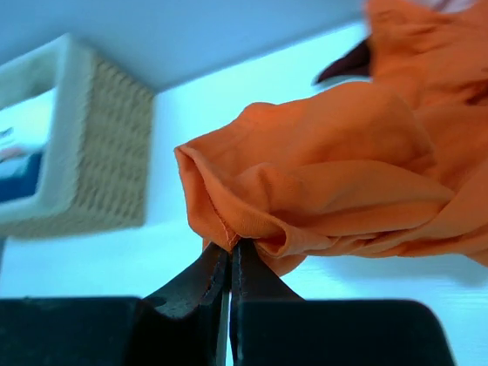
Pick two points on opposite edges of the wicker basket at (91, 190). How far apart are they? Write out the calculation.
Actual size ≈ 32.4 cm
Opposite edges: (58, 38), (58, 235)
Size in the image = 235 − 38 = 197 px
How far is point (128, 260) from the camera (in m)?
0.560
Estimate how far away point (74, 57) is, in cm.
48.5
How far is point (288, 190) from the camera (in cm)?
14.0
